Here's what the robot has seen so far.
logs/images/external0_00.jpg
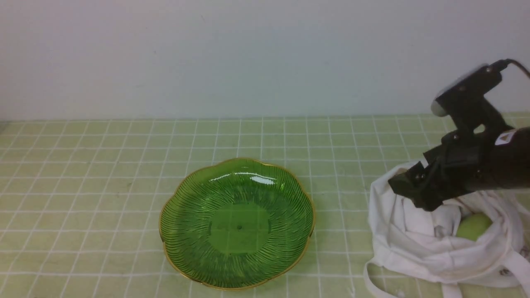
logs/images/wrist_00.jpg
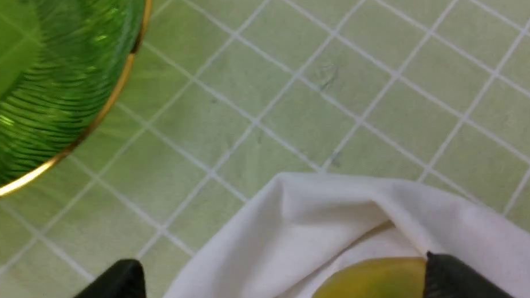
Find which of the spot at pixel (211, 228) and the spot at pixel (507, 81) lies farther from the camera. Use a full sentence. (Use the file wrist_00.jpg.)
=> Looking at the spot at pixel (211, 228) and the spot at pixel (507, 81), the one further back is the spot at pixel (507, 81).
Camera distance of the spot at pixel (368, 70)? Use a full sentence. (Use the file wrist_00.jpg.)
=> Looking through the camera, the spot at pixel (368, 70) is about 31.2 cm away.
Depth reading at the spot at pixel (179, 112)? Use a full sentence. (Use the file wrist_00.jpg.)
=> From where the picture was taken, the spot at pixel (179, 112) is about 28.5 cm away.
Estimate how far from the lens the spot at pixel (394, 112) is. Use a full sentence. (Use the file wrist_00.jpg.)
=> The estimated depth of the spot at pixel (394, 112) from the camera is 30.4 cm.
